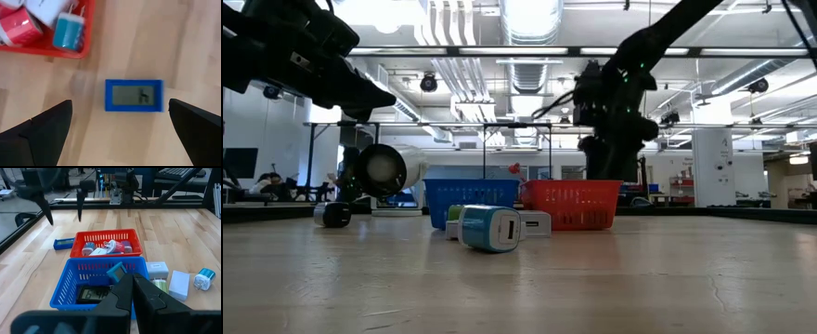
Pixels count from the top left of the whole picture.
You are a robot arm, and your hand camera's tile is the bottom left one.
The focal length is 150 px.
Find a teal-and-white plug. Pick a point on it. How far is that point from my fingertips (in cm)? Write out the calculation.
Where the fingertips would meet: at (132, 278), depth ~ 11.0 cm
Teal-and-white plug: at (204, 278), depth ~ 28.8 cm
Forward = object depth - fingertip depth = 28.8 - 11.0 = 17.8 cm
Right of the fingertips ~ 15.7 cm
Down from the fingertips ~ 3.2 cm
Straight-line distance = sqrt(forward**2 + right**2 + down**2) = sqrt(17.8**2 + 15.7**2 + 3.2**2) = 23.9 cm
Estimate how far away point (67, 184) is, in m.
0.372
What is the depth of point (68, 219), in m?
0.597
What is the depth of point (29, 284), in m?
0.320
